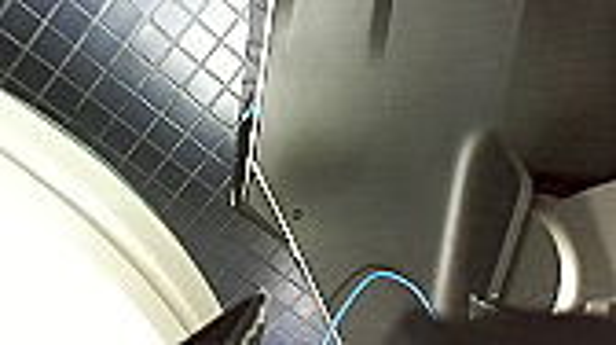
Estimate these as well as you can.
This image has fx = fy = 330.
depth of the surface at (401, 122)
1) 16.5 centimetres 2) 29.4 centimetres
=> 2
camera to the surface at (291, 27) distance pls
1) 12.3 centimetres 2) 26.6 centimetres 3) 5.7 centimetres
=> 2
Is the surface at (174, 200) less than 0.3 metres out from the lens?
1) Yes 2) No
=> 2
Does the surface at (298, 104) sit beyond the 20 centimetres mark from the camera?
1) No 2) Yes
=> 2
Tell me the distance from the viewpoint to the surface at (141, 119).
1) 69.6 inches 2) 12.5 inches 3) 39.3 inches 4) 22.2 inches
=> 4
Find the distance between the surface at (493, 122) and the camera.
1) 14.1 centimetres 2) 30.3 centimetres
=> 2
